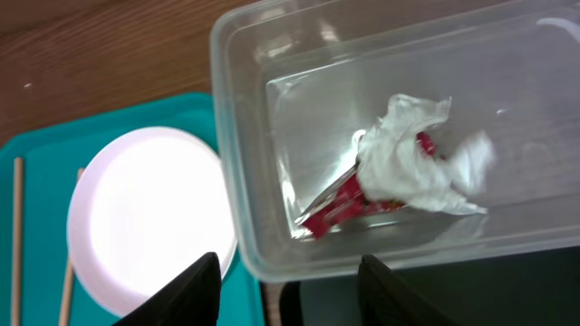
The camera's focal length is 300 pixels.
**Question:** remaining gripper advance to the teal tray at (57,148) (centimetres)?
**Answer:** 24.6 centimetres

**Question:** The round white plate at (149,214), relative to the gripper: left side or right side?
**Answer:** Left

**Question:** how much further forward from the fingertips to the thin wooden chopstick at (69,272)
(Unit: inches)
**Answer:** 6.5 inches

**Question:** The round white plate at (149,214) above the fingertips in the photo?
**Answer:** Yes

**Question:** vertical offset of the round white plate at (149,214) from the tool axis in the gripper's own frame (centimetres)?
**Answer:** Down by 10.4 centimetres

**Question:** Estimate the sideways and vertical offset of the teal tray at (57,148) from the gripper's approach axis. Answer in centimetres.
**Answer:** Left by 27.3 centimetres and down by 5.8 centimetres

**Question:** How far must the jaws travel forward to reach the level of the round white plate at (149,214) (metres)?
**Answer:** 0.181 metres

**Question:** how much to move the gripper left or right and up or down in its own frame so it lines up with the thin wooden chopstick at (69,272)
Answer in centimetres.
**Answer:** Left by 23.8 centimetres and down by 17.0 centimetres

